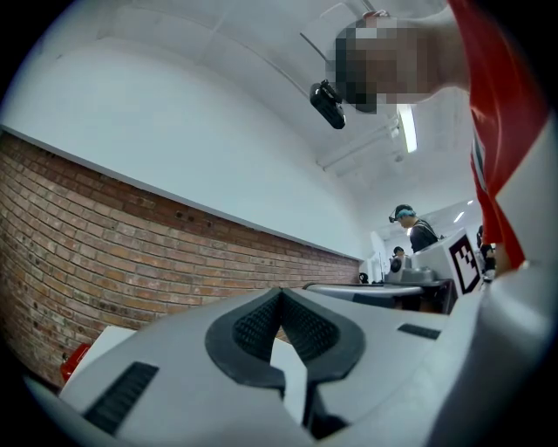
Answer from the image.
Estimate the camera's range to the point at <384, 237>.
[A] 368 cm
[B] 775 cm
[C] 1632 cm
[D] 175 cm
[A] 368 cm
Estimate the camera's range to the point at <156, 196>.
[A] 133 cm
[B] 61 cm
[B] 61 cm
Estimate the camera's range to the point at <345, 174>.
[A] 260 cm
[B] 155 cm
[A] 260 cm
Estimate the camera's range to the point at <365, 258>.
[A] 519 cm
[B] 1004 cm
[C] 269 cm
[C] 269 cm
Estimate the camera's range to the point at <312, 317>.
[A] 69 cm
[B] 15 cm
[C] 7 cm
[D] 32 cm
[C] 7 cm
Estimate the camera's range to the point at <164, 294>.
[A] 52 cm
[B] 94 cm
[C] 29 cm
[A] 52 cm
